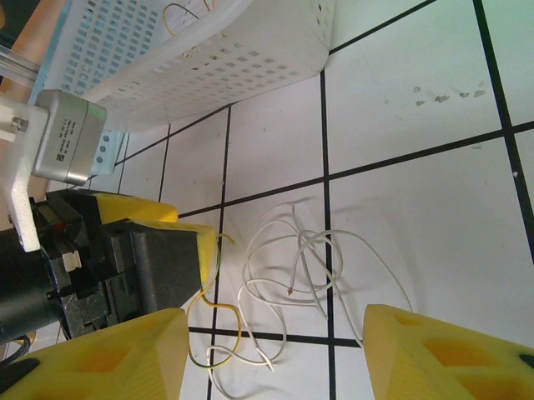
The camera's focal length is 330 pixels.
Estimate the left/right move needed to align the gripper with the white basket at <249, 47>. Tell me briefly.
=> 0.5 in to the left, approximately.
After going 9 in forward, am I still short of the white basket at <249, 47>?
=> No.
